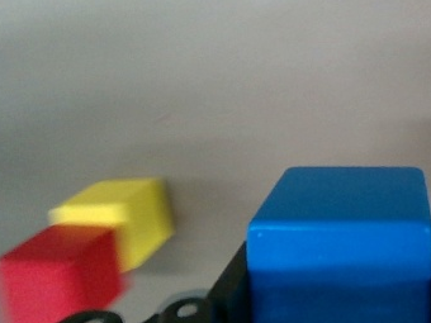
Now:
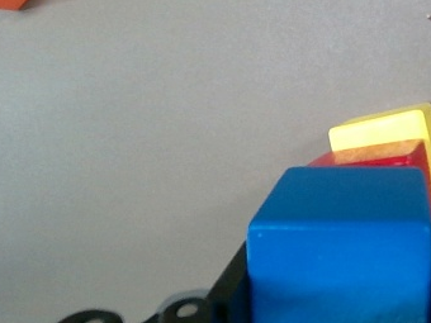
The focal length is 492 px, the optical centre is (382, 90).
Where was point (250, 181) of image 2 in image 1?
[17, 217]
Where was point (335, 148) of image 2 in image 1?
[55, 223]
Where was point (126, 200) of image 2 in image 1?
out of view
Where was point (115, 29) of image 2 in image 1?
out of view
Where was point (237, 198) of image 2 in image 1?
[7, 227]
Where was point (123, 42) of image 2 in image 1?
out of view
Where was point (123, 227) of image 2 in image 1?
out of view
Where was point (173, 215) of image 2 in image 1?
out of view
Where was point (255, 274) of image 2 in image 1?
on the gripper
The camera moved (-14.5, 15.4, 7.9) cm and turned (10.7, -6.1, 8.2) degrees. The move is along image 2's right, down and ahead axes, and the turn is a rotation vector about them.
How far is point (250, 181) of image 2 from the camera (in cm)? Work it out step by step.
Match in image 1: (17, 217)
Lens distortion: too large to triangulate
Depth ≈ 30.8 cm
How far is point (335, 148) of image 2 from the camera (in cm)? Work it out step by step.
Match in image 1: (55, 223)
Lens distortion: too large to triangulate
Depth ≈ 25.1 cm
